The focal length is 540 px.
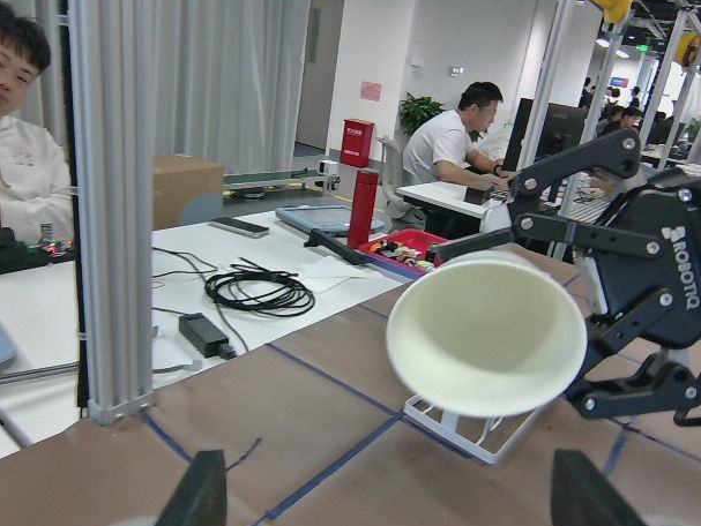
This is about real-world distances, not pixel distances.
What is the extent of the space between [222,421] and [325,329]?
0.27 m

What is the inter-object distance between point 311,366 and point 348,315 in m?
0.18

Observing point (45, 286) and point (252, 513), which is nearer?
point (252, 513)

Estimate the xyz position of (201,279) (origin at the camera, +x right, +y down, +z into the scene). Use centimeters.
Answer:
(-31.2, 3.5, 112.3)

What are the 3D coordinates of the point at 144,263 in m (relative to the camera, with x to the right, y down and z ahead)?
(-0.209, 0.001, 0.545)

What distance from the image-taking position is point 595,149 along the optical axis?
30.8cm

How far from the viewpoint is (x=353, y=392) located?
2.321 ft

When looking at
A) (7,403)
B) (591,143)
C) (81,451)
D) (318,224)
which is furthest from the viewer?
(318,224)

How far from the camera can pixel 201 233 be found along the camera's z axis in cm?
137.8

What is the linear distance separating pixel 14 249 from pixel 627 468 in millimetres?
1157

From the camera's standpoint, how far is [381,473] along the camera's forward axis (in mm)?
579

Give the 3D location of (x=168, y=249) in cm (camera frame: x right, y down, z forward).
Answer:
(-42.4, -3.1, 124.7)

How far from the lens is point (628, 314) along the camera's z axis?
310mm

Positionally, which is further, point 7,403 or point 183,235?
point 183,235

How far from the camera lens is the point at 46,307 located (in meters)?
0.93

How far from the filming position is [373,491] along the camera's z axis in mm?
553

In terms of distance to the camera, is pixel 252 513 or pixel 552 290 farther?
pixel 252 513

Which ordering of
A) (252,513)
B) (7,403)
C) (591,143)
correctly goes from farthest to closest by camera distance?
(7,403), (252,513), (591,143)

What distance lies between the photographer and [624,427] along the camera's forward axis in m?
0.73

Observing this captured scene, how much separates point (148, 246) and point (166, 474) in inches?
9.03

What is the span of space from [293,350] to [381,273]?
0.55m

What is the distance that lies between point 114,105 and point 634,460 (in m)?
0.71

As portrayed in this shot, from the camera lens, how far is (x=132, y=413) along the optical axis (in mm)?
601
